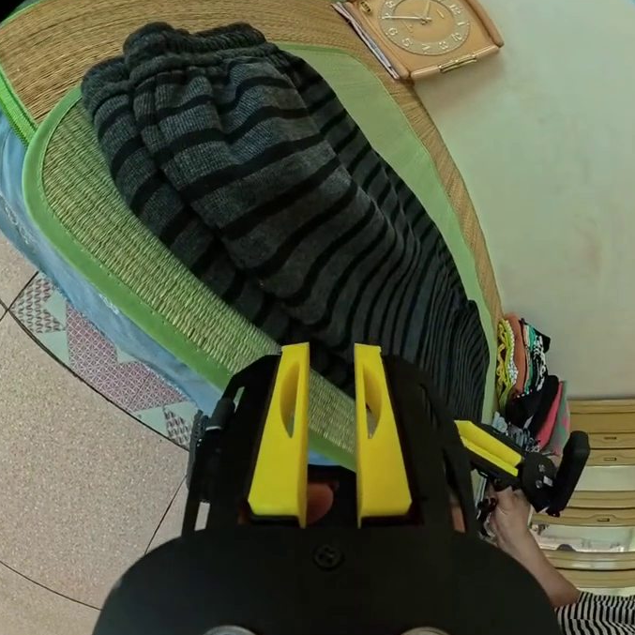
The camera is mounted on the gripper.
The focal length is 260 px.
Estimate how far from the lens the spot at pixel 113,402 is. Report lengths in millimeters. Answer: about 645 mm
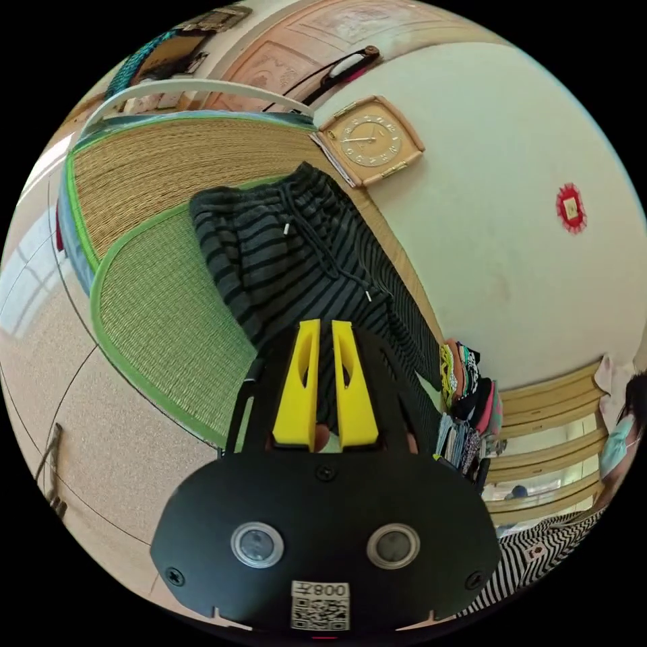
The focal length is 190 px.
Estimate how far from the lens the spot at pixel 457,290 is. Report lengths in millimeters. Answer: about 966 mm
